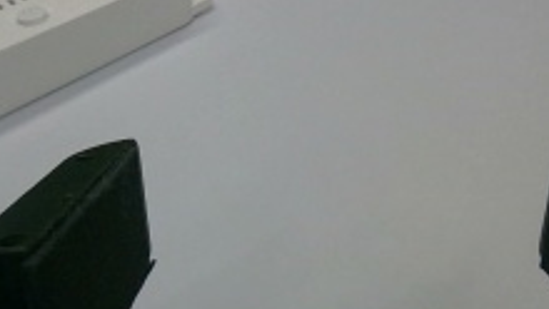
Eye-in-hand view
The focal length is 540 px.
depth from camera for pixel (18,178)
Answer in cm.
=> about 24.0 cm
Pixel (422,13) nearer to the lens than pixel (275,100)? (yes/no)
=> no
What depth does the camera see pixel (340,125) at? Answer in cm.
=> about 25.7 cm
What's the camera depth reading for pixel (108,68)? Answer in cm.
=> about 29.7 cm
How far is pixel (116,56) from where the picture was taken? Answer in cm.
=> about 29.7 cm
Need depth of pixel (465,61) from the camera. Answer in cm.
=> about 29.3 cm
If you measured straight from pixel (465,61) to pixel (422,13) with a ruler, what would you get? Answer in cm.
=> about 5.4 cm
